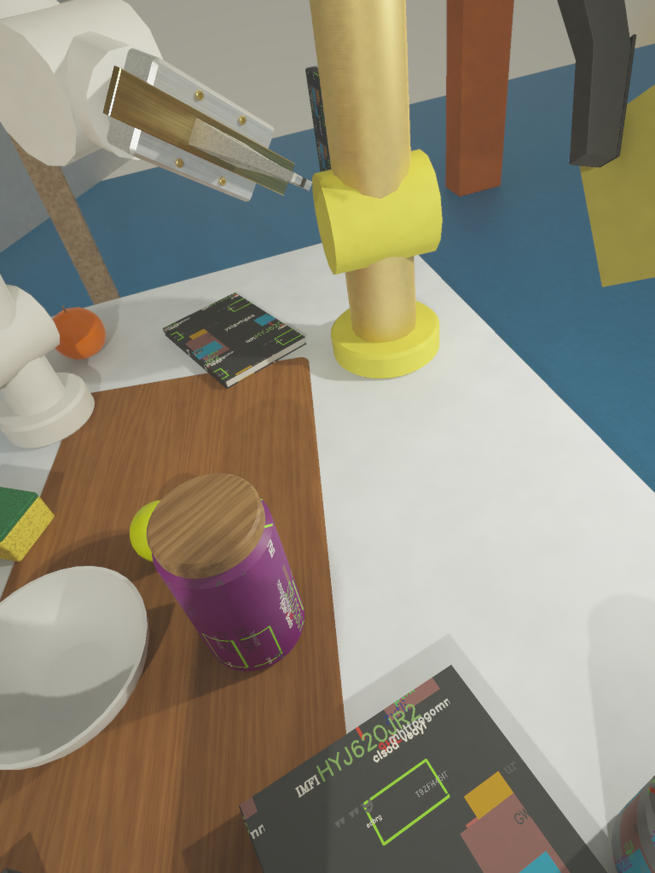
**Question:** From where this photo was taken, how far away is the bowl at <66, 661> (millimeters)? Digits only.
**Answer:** 446

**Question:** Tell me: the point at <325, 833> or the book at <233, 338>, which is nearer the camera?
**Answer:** point at <325, 833>

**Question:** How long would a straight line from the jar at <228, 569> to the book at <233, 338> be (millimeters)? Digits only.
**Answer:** 469

